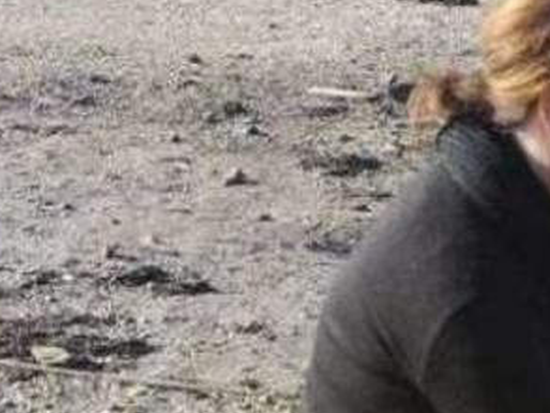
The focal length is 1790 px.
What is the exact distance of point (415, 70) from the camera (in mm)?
14438

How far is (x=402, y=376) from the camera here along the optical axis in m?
3.07

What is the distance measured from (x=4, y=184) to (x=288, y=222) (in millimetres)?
2151

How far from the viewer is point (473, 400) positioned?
2940mm

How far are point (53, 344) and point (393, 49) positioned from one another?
780 cm

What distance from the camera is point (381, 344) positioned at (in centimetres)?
307

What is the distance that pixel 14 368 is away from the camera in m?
7.88

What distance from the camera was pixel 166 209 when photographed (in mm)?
10651

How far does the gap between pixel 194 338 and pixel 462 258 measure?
548 cm

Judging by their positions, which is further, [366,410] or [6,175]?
[6,175]

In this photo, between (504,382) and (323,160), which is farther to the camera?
(323,160)

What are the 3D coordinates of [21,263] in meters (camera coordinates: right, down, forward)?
(-1.36, 0.31, 9.66)

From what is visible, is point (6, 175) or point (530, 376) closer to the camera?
point (530, 376)

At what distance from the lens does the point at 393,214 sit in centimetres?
310

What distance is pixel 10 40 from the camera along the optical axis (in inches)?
660

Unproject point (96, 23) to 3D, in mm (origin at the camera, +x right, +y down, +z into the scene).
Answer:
(-1748, -1797, 17625)

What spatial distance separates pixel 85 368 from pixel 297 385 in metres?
0.98

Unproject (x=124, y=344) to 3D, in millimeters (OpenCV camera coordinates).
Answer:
(-691, 636, 8277)

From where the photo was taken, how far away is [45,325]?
8.54 m

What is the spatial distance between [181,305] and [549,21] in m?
5.97

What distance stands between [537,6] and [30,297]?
247 inches
